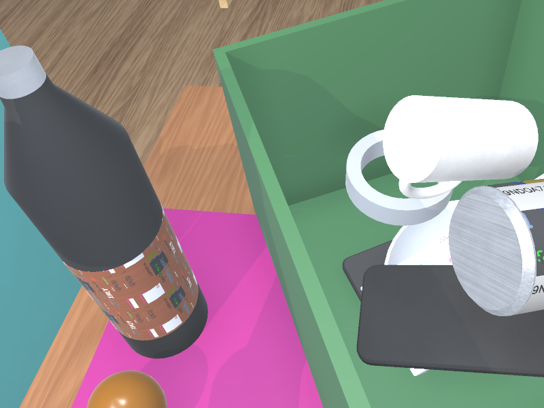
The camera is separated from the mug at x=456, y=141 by thirty-seven centimetres.
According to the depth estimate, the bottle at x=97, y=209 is thirty-five centimetres from the camera.
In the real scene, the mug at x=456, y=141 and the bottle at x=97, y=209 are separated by twenty-five centimetres, point to point.
